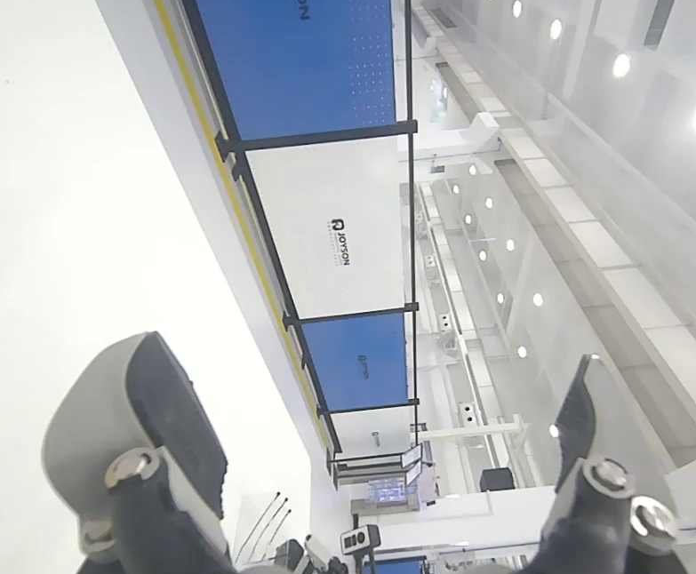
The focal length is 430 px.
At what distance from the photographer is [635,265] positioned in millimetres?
3531

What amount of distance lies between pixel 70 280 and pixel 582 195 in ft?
16.018

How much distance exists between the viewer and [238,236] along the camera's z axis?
233.6 cm

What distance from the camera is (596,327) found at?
3.834m

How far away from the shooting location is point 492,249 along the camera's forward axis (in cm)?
598.9

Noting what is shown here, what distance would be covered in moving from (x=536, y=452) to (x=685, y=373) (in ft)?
8.029

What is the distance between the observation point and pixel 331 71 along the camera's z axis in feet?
7.013

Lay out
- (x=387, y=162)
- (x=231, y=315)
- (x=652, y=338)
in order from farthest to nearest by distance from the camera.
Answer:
(x=652, y=338)
(x=387, y=162)
(x=231, y=315)

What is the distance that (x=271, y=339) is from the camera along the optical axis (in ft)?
8.425

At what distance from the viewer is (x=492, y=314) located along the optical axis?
19.538 feet

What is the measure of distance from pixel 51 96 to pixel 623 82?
4555 millimetres

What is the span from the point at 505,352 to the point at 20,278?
5.948m

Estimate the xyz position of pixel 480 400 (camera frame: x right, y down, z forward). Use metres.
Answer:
(1.750, 1.495, 5.092)

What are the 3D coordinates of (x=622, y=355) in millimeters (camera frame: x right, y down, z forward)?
(2536, 629, 3520)

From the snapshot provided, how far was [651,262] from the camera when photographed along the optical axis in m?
3.389

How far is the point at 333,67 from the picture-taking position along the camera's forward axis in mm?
2128

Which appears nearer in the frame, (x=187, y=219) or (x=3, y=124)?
(x=3, y=124)

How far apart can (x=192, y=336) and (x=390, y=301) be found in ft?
7.438

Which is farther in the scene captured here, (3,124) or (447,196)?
(447,196)

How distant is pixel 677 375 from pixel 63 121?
11.987 ft

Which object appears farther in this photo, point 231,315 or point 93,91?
point 231,315

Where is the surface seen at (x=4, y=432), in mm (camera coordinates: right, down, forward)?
(-189, 80, 223)

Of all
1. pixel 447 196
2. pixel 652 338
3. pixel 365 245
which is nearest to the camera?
pixel 365 245
